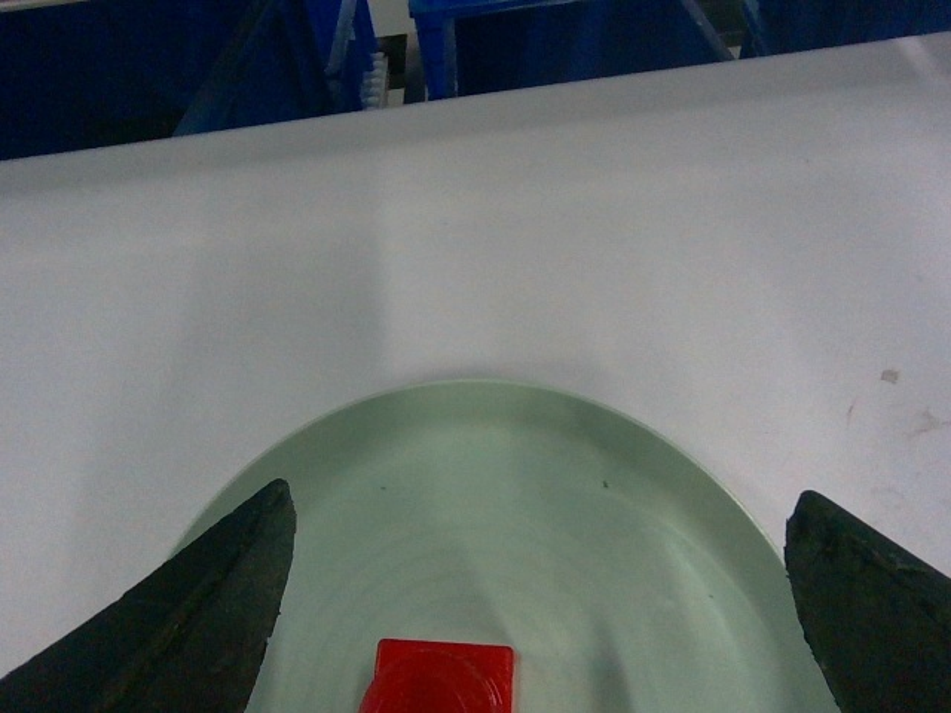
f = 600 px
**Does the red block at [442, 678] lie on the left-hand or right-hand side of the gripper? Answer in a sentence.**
With respect to the fingers, the red block at [442, 678] is located on the left.

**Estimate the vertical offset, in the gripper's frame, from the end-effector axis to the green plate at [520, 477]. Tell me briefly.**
The gripper should go 0.049 m down.

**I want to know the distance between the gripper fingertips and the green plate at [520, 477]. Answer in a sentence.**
The Euclidean distance from the gripper fingertips to the green plate at [520, 477] is 0.082 m.

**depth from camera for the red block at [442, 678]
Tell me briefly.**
The red block at [442, 678] sits 0.121 m from the camera.

